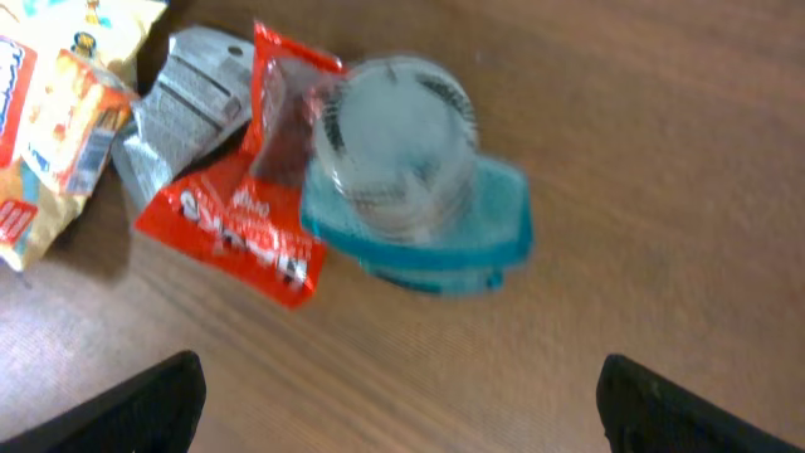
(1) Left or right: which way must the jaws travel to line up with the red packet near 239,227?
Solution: Left!
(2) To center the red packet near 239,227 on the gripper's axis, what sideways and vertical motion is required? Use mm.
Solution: Shift 86 mm to the left and 21 mm down.
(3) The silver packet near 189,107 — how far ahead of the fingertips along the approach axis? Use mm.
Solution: Roughly 192 mm.
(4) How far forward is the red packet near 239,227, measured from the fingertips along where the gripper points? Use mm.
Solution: 127 mm more.
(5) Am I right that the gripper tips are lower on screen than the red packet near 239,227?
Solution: Yes.
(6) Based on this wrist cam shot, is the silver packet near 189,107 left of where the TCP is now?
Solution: Yes
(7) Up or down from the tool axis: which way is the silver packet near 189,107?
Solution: Move the gripper up.
